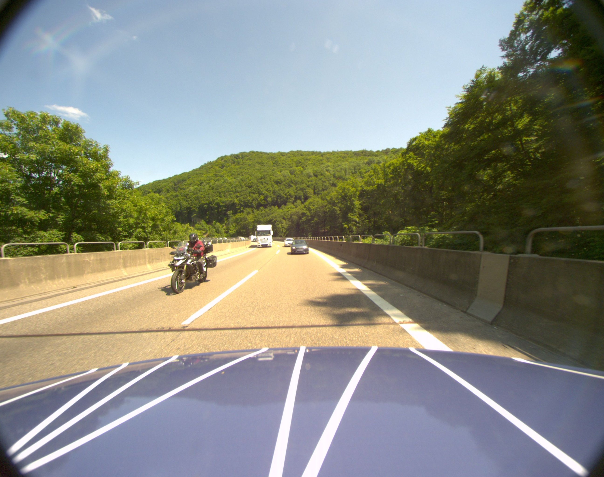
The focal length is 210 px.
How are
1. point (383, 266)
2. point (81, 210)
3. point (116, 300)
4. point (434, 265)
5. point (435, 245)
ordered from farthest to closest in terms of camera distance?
1. point (435, 245)
2. point (81, 210)
3. point (383, 266)
4. point (116, 300)
5. point (434, 265)

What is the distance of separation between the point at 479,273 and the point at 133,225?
23.4m

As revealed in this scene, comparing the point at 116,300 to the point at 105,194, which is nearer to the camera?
the point at 116,300

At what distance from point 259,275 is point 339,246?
8.11m

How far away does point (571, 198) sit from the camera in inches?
472

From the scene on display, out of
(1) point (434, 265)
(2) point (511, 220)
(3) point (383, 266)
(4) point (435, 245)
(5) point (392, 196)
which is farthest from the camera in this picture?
(5) point (392, 196)

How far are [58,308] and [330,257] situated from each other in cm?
1305

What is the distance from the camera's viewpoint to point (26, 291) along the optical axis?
614 cm

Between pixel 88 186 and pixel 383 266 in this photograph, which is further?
pixel 88 186

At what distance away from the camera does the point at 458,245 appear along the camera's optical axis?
26183 mm

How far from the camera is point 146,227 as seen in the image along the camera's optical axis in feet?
56.2

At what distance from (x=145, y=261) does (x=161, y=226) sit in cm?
1343

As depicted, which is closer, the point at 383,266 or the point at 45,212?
the point at 383,266

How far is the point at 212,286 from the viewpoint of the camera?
768cm

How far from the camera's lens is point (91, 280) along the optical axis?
809 cm

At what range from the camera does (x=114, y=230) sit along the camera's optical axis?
1929 centimetres

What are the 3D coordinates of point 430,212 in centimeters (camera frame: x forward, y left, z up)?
(4218, -2535, 570)

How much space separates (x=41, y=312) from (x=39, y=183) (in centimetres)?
1353

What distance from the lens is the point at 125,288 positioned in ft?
25.6

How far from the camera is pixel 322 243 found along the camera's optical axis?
2435 centimetres

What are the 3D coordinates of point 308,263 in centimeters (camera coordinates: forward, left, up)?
(1346, -31, -143)

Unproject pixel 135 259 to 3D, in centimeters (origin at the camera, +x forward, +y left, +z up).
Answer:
(1039, 821, -91)

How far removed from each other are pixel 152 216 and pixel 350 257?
17.1 metres
